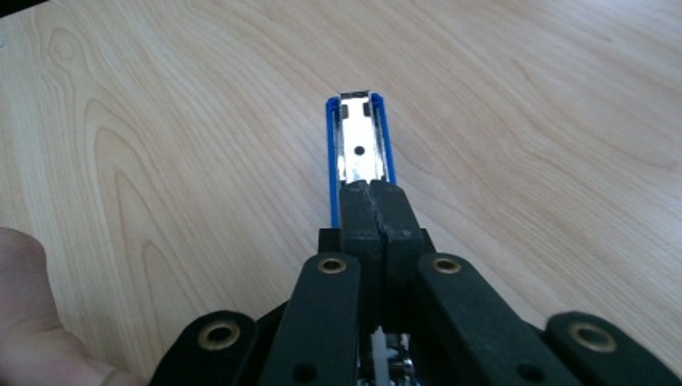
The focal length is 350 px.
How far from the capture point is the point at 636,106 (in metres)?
0.184

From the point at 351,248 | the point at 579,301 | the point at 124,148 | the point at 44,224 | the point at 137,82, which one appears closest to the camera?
the point at 351,248

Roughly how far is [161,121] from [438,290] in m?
0.195

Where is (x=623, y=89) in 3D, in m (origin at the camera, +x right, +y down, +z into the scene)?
(0.156, -0.057, 0.191)

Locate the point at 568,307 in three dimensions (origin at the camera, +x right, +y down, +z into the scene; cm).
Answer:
(8.9, 4.5, 13.5)

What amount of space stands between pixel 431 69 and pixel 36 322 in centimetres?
20.8

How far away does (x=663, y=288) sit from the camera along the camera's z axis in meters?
0.136

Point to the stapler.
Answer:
(359, 145)

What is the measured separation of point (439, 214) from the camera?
0.523 ft

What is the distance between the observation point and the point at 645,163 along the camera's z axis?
0.545 feet

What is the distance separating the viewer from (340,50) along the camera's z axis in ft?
0.738

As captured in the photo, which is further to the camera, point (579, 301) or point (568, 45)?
point (568, 45)

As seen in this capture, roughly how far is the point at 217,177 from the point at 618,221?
0.616 ft

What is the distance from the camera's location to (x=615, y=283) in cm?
13.8

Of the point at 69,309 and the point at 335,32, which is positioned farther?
the point at 335,32

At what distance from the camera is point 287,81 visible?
21.3cm

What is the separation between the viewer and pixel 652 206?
6.07 inches

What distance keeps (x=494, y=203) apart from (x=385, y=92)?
88 mm
